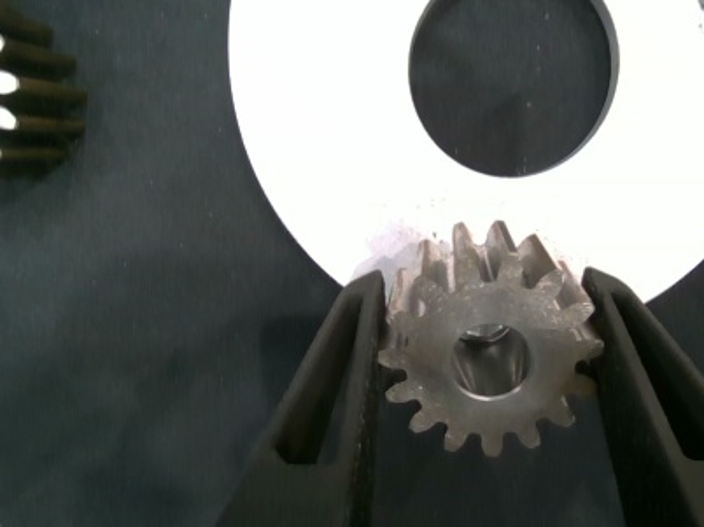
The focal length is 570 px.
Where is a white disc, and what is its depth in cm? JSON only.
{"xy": [636, 207], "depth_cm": 14.3}
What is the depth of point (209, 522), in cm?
18.4
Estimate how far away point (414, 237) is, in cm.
14.7
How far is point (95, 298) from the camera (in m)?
0.16
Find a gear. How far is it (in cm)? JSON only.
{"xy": [492, 338], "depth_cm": 11.5}
